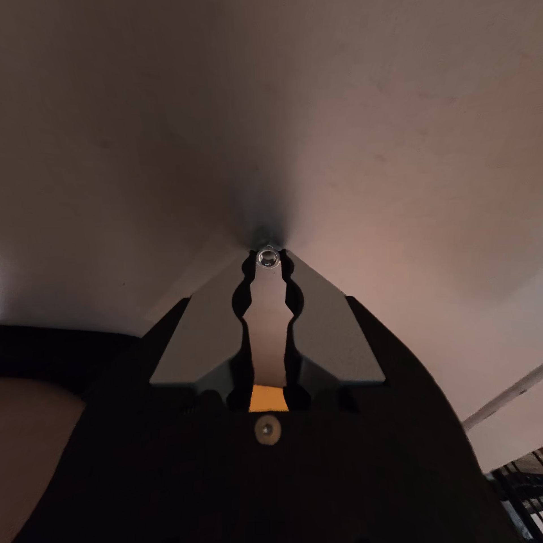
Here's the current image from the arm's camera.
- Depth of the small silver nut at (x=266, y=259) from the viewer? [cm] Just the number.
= 15.2
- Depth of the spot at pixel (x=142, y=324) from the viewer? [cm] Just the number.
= 19.8
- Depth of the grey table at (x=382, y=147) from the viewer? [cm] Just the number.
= 12.3
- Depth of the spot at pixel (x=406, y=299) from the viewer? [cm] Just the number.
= 18.5
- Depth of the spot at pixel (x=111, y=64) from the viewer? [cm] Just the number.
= 10.4
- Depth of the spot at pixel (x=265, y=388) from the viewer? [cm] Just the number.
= 24.8
